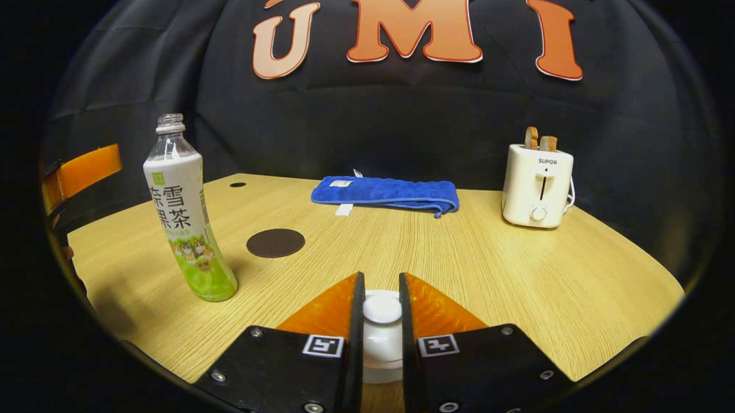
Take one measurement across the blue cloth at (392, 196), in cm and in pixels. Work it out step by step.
Actual span ~ 35.7 cm
Endpoints: (312, 192), (458, 200)
Span in the image = sqrt((458 - 312)**2 + (200 - 192)**2) = 146 px
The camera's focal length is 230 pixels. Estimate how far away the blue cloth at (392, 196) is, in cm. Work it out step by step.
Depth = focal length * actual span / span in the image = 230 * 35.7 / 146 = 56.2 cm
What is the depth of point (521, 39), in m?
0.44
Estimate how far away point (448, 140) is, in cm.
60.9
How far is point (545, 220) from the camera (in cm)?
34.5
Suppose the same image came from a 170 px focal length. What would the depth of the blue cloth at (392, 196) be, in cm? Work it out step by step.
Depth = focal length * actual span / span in the image = 170 * 35.7 / 146 = 41.6 cm
